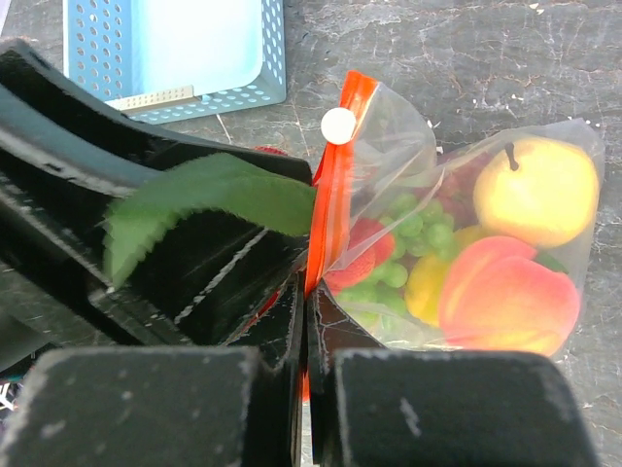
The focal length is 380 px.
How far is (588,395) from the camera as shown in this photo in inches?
11.81

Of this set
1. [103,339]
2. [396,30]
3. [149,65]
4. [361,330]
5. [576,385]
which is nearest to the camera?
[361,330]

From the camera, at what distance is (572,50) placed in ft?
1.023

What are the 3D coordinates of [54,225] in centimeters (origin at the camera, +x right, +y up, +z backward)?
(-6.0, 0.2, -8.9)

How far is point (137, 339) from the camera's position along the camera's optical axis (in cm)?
11.9

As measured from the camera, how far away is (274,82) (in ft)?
1.130

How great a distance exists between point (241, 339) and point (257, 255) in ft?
0.179

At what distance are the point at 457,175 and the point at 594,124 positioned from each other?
4.55 inches

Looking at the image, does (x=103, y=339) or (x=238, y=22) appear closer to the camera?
(x=103, y=339)

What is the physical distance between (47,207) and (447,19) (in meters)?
0.367

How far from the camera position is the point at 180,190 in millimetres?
105

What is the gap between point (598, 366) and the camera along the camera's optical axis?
299mm

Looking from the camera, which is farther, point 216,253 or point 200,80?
point 200,80

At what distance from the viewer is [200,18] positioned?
0.416 metres

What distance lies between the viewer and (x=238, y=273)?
135 millimetres

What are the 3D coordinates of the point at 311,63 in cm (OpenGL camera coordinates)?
(0.1, 17.1, -37.9)

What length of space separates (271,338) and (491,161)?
11.57 inches
